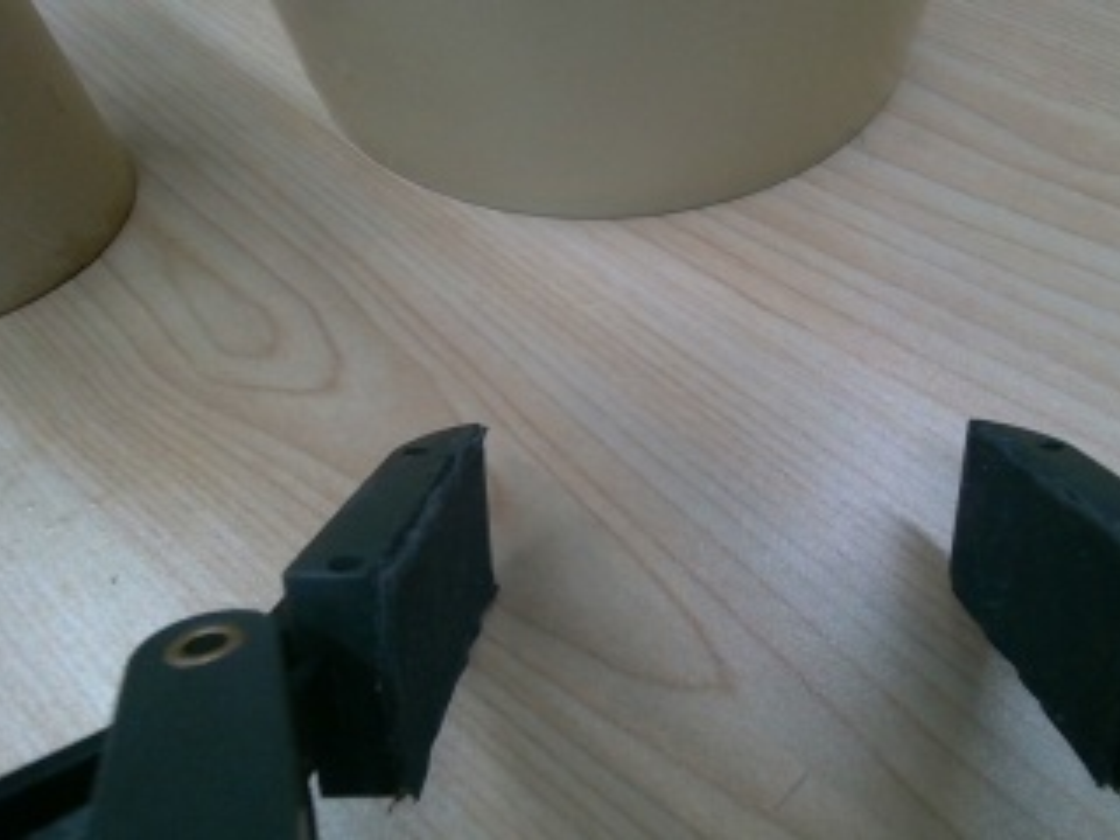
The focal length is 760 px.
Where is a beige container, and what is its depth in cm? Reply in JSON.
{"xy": [551, 106], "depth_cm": 12.0}
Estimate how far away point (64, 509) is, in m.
0.111
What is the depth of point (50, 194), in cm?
12.6
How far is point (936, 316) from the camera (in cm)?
12.8
